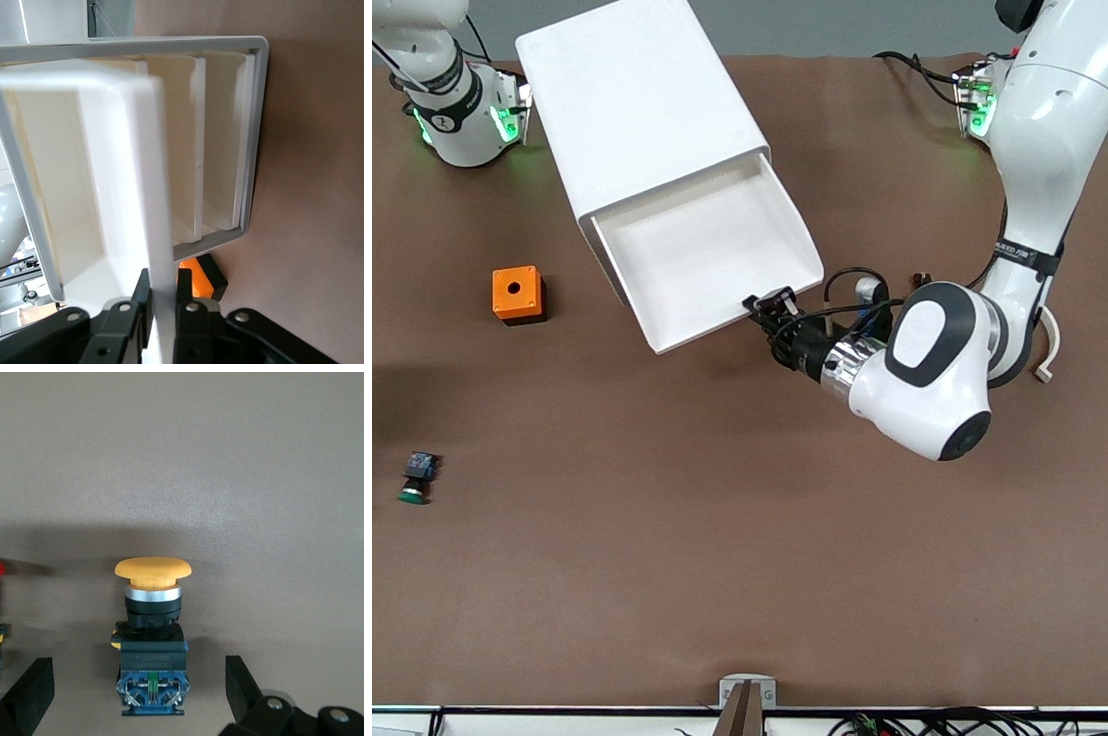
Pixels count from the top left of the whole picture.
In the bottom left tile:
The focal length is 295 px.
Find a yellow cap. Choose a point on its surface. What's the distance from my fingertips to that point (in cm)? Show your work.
Where the fingertips would meet: pixel (139, 661), depth ≈ 16.4 cm
Yellow cap: pixel (153, 569), depth ≈ 14.8 cm
Forward = object depth - fingertip depth = 14.8 - 16.4 = -1.6 cm
Right of the fingertips ≈ 0.8 cm
Down from the fingertips ≈ -5.3 cm
Straight-line distance = √(forward² + right² + down²) = √((-1.6)² + 0.8² + (-5.3)²) = 5.6 cm
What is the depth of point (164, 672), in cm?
14.9
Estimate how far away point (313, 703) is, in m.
0.183
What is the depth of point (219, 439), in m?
0.169
